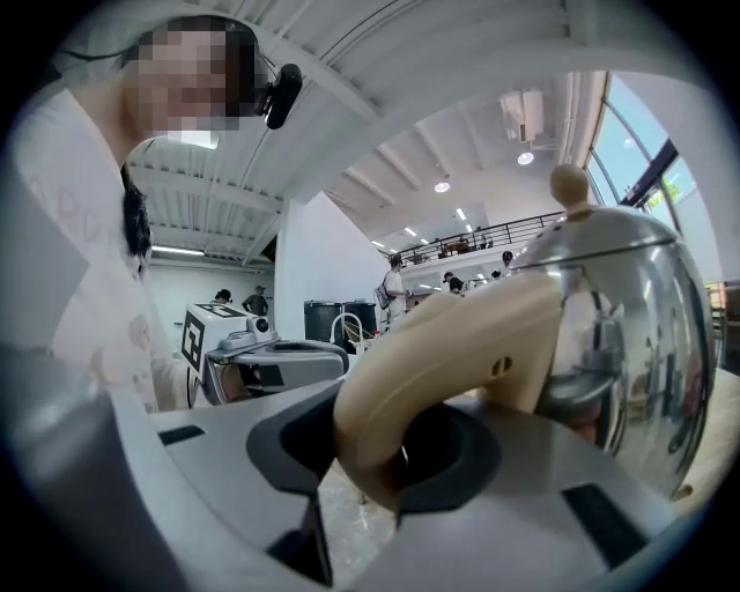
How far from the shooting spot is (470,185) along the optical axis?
5536mm

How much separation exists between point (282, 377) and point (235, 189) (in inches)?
118.69

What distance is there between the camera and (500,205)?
5030 mm

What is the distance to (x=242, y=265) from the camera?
13.863 ft

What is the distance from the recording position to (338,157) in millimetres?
1552

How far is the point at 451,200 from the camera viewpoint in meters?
6.072

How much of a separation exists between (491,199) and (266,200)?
23.000ft

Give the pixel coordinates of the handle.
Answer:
(450, 348)

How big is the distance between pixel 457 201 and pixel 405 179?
2.206 meters

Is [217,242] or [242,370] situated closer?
[242,370]

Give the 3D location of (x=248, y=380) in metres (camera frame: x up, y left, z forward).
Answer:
(-0.091, 0.131, 0.151)

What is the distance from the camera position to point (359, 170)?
542.1 cm

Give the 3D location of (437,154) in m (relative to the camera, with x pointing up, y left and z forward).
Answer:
(4.638, -2.184, 4.638)

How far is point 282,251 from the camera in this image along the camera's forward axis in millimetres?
2161

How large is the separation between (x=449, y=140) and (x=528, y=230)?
3.853 m

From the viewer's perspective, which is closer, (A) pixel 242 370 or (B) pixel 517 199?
(A) pixel 242 370

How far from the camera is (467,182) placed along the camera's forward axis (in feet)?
18.185

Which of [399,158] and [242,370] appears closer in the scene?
[242,370]
